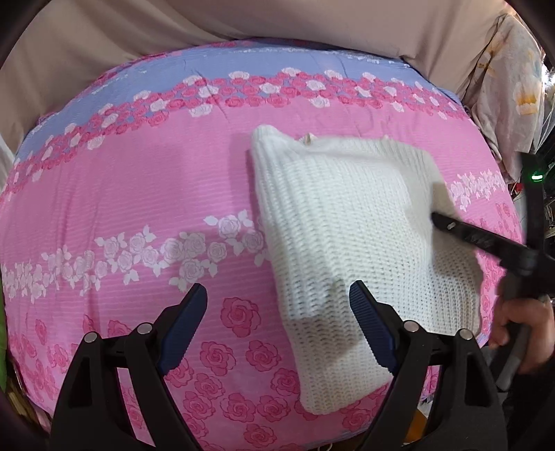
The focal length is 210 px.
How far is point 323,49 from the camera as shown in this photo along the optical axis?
0.410m

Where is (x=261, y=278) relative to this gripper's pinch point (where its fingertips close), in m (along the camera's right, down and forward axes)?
(-0.015, 0.014, 0.068)

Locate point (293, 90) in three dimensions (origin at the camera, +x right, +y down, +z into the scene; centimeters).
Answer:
(2.9, -23.3, 31.0)

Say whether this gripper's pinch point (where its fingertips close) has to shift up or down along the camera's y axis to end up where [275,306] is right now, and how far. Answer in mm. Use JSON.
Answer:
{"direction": "down", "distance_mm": 39}

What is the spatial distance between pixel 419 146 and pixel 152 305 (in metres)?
0.452

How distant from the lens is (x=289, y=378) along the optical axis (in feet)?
0.541

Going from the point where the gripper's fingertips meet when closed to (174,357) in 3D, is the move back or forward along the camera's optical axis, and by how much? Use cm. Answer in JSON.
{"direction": "back", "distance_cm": 6.4}

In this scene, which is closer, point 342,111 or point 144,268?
point 144,268

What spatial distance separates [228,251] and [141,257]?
0.095m

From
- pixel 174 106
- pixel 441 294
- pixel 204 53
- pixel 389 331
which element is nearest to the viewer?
pixel 389 331

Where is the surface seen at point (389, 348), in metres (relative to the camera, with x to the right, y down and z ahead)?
(0.041, 0.044, 0.061)

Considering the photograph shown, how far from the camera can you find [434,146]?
12.07 inches

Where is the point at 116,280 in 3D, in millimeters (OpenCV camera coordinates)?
(-172, 56, 176)

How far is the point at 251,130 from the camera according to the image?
0.862 ft

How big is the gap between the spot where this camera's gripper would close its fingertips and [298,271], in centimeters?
1.6

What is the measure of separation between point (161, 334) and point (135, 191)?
0.214m

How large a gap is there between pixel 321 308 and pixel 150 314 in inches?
6.37

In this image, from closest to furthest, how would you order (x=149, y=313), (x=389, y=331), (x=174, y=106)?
(x=389, y=331) → (x=149, y=313) → (x=174, y=106)

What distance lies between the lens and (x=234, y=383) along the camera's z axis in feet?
0.516

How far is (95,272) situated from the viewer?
174mm

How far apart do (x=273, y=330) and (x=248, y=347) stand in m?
0.029

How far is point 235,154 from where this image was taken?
24.6 centimetres

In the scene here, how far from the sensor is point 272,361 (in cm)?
17.0

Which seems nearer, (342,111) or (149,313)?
(149,313)

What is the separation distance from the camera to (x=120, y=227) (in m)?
0.197

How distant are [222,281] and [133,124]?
0.939 feet

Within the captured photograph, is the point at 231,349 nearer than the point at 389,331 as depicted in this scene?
No
